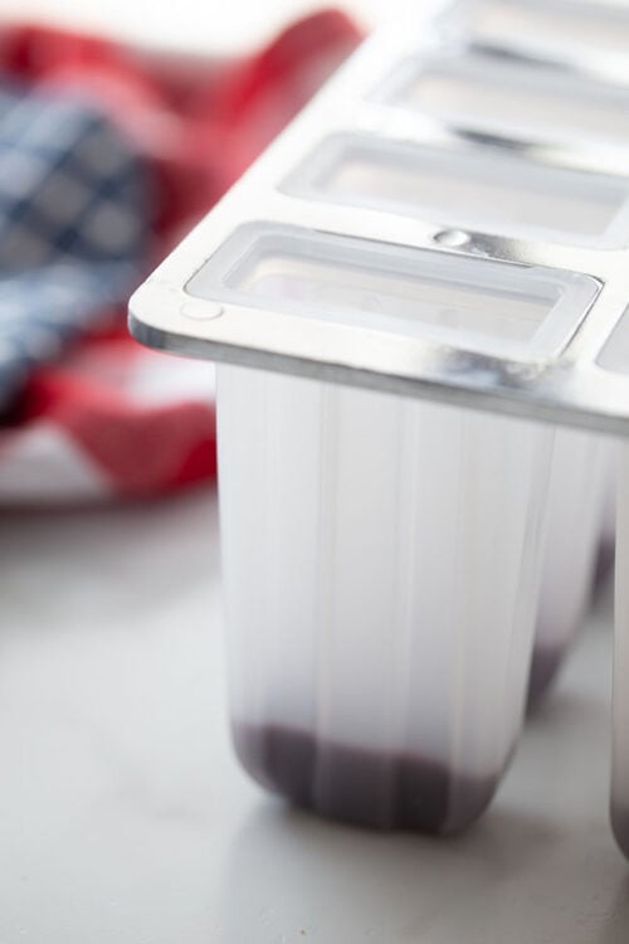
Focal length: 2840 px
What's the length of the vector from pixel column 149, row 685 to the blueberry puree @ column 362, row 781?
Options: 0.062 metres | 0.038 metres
0.062 metres

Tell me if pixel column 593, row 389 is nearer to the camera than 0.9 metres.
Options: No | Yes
Yes

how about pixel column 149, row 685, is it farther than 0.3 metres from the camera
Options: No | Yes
Yes

